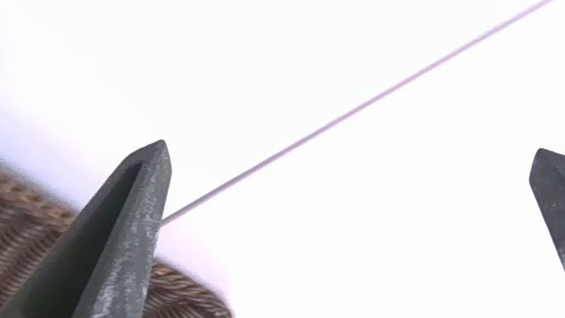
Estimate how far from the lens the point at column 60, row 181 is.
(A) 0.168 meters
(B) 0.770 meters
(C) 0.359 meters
C
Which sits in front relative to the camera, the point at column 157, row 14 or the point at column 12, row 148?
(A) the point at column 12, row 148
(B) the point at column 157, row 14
B
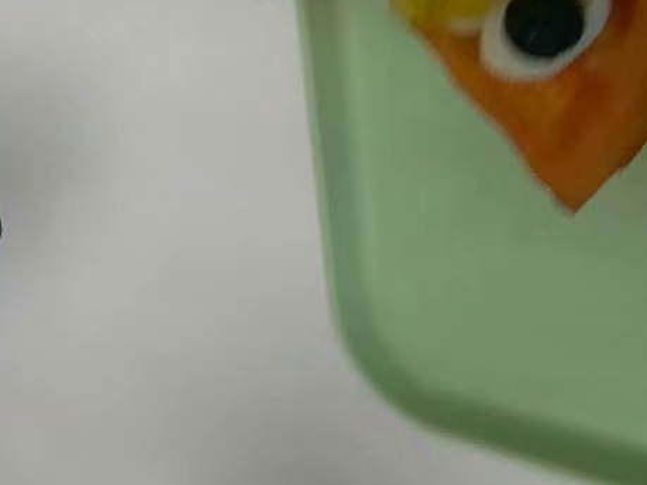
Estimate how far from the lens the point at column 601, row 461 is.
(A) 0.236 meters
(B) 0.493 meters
A
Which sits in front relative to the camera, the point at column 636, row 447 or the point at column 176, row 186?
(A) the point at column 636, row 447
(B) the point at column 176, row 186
A
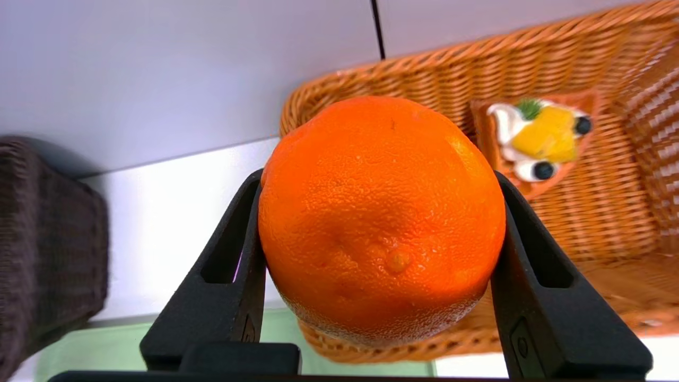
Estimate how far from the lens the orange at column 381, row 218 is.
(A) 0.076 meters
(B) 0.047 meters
A
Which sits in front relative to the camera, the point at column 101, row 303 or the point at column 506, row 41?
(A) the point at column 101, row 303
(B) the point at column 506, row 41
B
